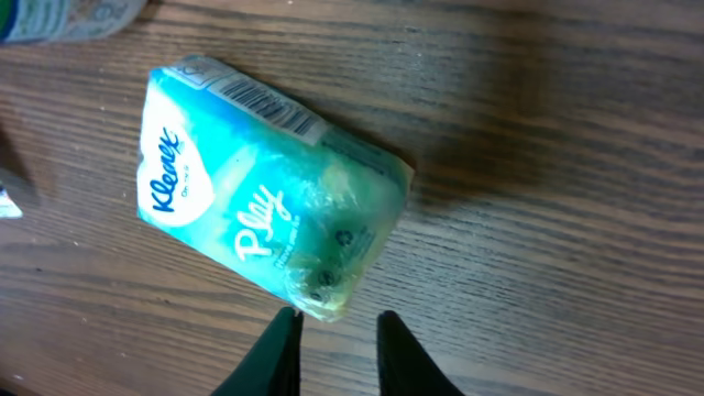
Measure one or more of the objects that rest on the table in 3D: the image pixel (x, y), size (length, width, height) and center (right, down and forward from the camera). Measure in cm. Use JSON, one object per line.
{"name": "turquoise tissue packet", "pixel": [246, 176], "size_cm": [7.3, 4.9, 3.0], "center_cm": [-2.5, -0.3, 10.7]}

